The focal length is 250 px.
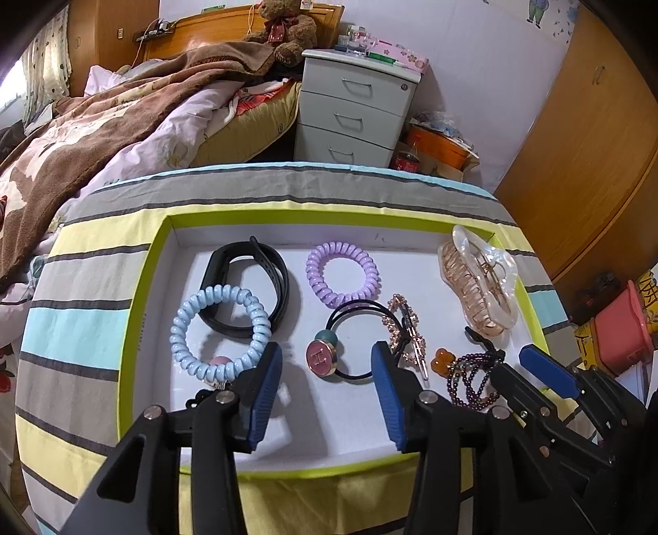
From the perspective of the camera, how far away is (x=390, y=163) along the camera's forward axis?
879 mm

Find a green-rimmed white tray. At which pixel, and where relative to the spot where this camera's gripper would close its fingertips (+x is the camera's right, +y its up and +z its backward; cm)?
[144,288], offset (-10.5, 3.2, 1.0)

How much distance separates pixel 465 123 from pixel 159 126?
1289 millimetres

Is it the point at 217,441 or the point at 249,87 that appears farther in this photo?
the point at 249,87

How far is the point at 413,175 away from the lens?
28.7 centimetres

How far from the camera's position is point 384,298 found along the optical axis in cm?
17.5

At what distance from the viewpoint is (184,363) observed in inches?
4.17

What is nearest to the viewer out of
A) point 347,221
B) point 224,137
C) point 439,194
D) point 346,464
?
point 346,464

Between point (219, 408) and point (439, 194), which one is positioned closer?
point (219, 408)

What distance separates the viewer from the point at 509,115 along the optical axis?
0.790 m

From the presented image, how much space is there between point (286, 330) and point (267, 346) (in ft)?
0.123

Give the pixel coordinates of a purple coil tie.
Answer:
(341, 270)

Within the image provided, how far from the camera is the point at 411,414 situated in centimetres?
7.3

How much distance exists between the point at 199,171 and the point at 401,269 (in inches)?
8.78

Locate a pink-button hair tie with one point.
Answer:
(323, 358)

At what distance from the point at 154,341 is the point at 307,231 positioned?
4.99 inches

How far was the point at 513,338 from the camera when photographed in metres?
0.174

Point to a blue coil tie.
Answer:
[220,333]

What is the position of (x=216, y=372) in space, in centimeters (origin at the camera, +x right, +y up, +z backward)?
(-5.1, -4.2, -10.7)

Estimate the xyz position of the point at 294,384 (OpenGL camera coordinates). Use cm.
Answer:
(-1.7, -5.6, -13.3)

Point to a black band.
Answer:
[280,282]

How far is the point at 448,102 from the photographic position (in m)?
0.891
